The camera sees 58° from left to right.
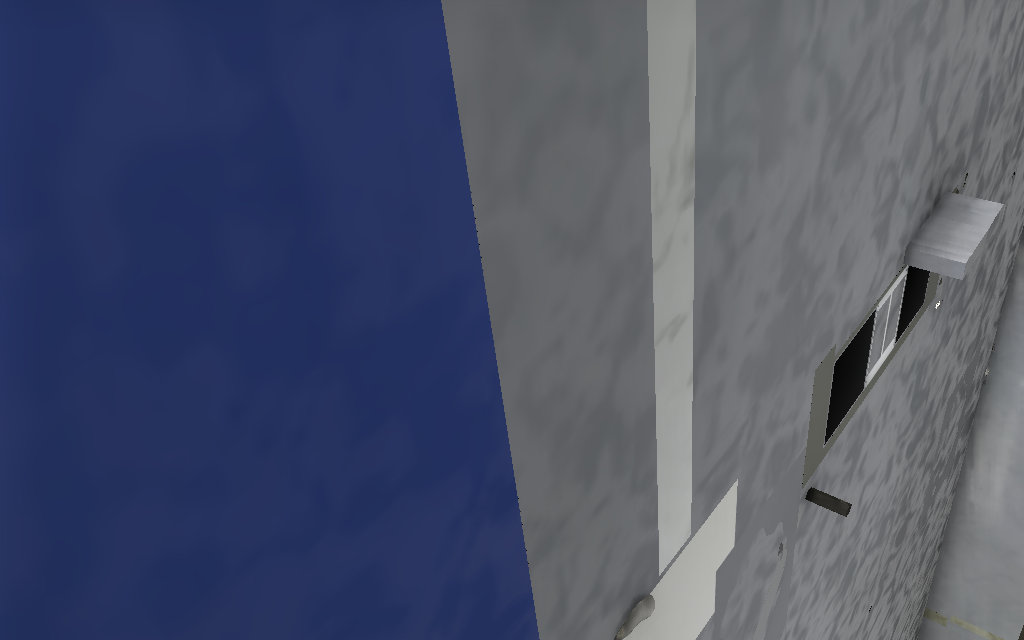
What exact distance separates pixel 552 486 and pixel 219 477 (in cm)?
13.6

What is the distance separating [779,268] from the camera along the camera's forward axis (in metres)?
0.403

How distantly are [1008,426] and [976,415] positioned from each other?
34 mm

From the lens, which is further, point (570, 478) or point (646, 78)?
point (570, 478)

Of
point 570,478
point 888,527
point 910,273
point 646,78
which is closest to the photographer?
point 646,78

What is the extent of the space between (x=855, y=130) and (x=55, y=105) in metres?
0.369

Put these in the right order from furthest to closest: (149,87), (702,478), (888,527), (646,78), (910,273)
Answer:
1. (888,527)
2. (910,273)
3. (702,478)
4. (646,78)
5. (149,87)

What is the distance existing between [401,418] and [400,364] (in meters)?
0.015

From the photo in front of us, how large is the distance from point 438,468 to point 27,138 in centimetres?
13.7

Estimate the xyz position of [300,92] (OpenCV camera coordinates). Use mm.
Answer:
(-39, -42, 172)

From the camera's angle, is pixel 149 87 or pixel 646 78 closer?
pixel 149 87

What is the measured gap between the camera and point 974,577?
119.2 cm

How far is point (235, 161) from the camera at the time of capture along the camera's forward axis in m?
0.165

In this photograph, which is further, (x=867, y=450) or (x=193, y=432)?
(x=867, y=450)

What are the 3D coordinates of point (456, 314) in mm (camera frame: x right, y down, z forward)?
(-14, -1, 230)

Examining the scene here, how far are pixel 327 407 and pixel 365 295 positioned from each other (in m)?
0.026

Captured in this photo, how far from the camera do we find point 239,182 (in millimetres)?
167

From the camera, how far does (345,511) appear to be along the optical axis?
0.722 feet

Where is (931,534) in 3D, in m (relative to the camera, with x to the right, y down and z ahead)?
(0.489, 0.250, 1.085)

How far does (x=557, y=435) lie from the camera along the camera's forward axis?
11.46 inches

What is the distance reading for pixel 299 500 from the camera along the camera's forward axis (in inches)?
8.11

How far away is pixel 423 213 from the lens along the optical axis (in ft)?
0.686

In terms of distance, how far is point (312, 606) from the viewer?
0.221 m
